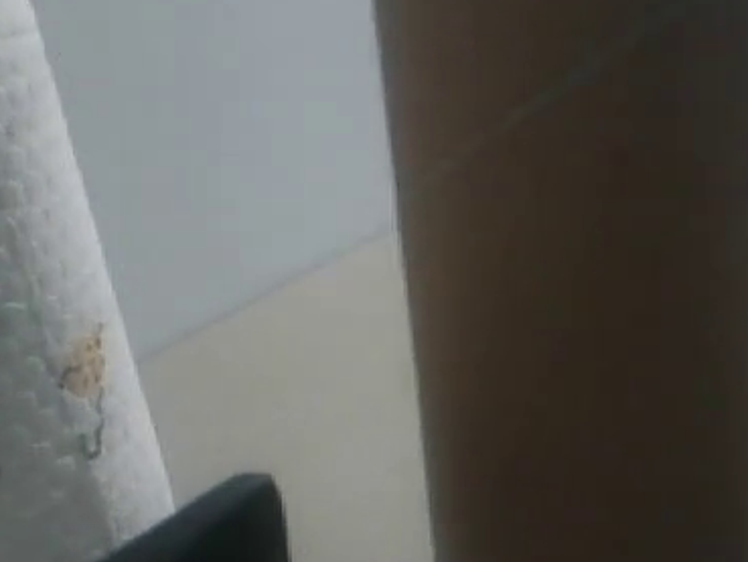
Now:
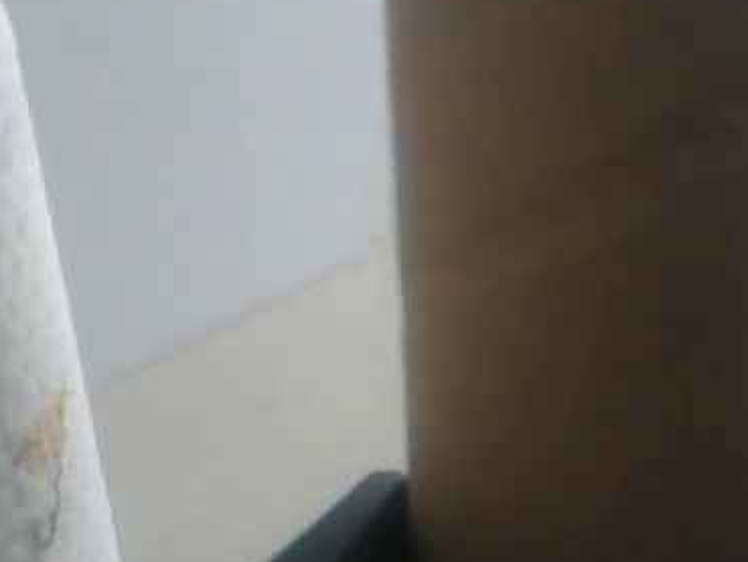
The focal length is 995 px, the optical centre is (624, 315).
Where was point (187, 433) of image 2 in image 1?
[244, 388]
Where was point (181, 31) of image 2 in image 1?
[214, 8]
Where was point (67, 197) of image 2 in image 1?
[119, 173]
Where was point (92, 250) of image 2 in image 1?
[145, 222]
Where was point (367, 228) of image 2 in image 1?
hidden
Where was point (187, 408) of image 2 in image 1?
[243, 366]
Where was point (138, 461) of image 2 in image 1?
[200, 416]
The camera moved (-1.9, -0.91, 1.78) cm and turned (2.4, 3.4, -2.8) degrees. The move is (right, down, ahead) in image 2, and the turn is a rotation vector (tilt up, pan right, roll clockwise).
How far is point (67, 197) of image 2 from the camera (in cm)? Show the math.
In image 1: (119, 173)
Lens distortion: too large to triangulate
Depth by eye ≈ 53.6 cm
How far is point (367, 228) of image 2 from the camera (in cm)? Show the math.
In image 1: hidden, so can't triangulate
Depth by eye ≈ 79.4 cm
